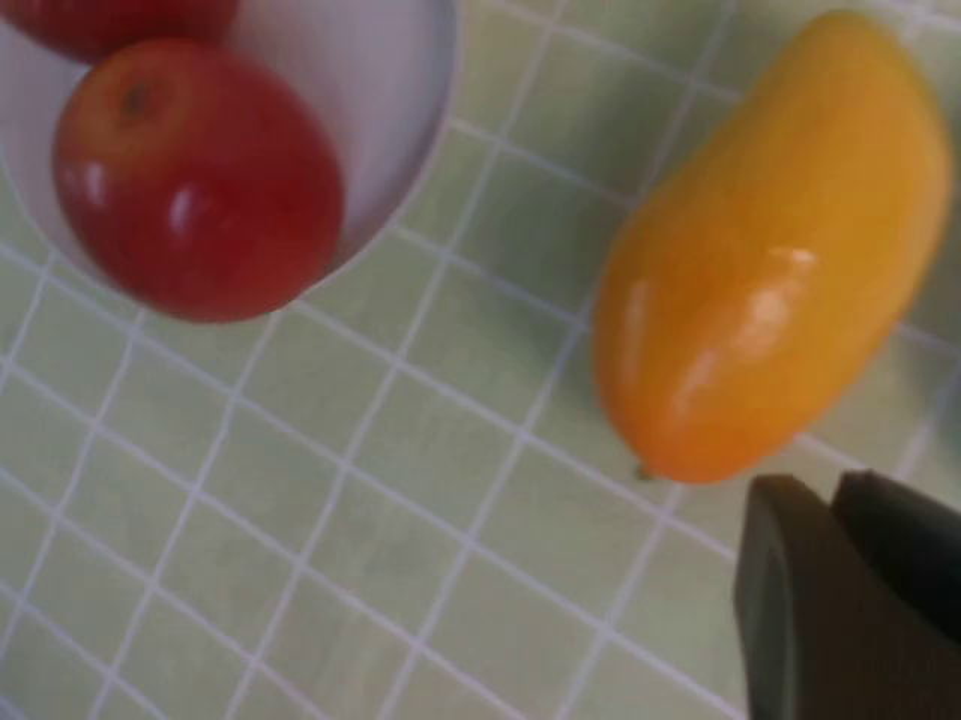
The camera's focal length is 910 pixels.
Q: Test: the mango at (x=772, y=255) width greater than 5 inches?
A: No
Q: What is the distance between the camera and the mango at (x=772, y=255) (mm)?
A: 205 millimeters
